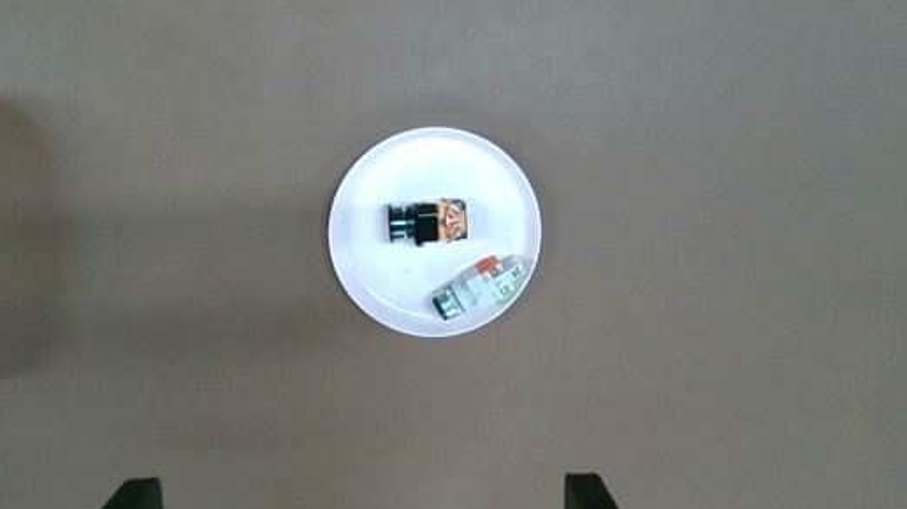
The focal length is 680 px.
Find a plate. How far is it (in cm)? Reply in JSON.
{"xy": [368, 257], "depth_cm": 60.4}
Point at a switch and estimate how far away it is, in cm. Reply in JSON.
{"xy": [477, 286], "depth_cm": 59.2}
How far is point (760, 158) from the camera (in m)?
0.60
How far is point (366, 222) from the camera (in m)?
0.60
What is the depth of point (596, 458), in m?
0.65
